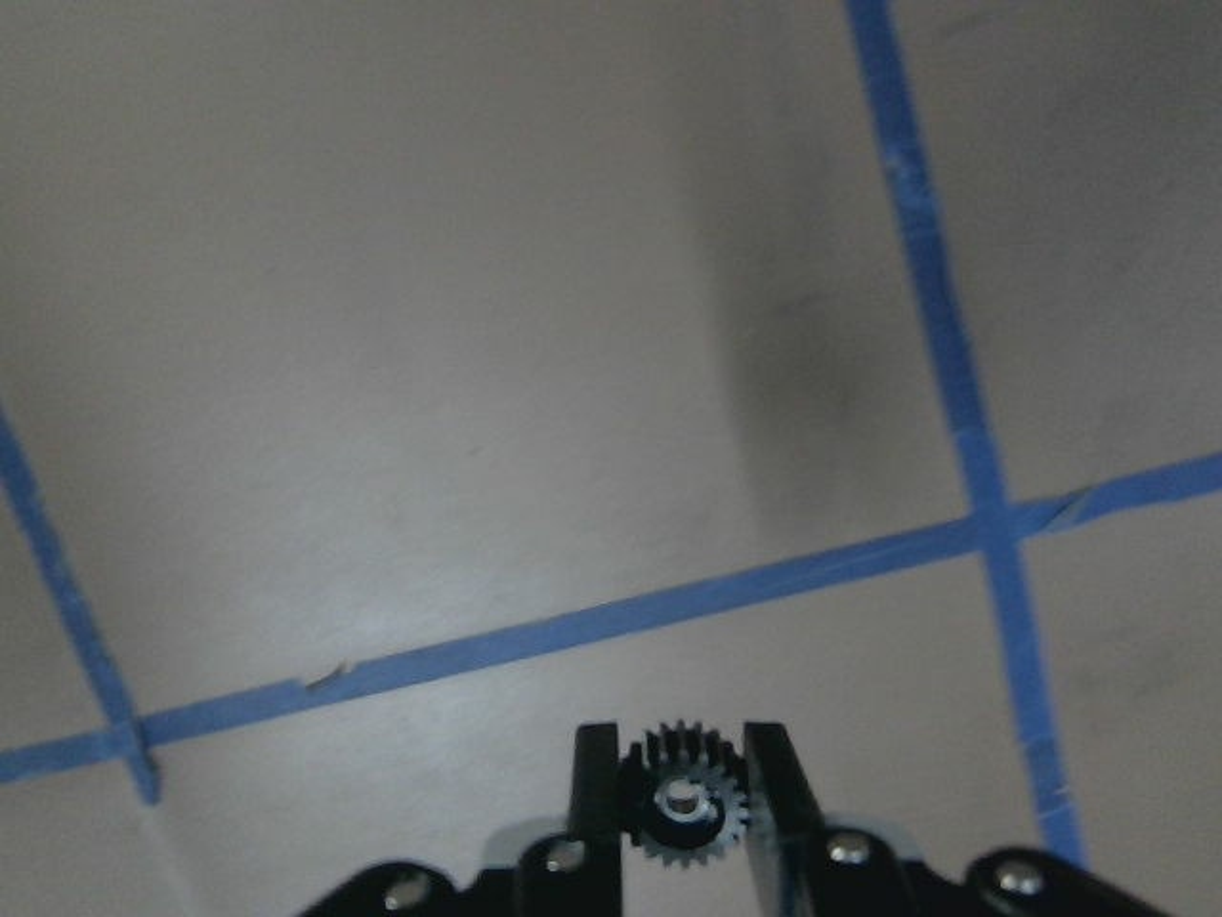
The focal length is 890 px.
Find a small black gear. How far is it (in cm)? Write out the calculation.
Position in the image: (680, 778)
Edges: (678, 723), (688, 864)
Span in pixels = √((688 − 678)² + (864 − 723)²) = 141 px
Real span ≈ 2.2 cm
Distance from the camera = focal length × real span ÷ span in pixels = 890 × 2.2 ÷ 141 = 13.9 cm
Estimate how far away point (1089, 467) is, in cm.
22.3
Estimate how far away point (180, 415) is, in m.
0.232
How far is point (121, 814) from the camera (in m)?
0.260
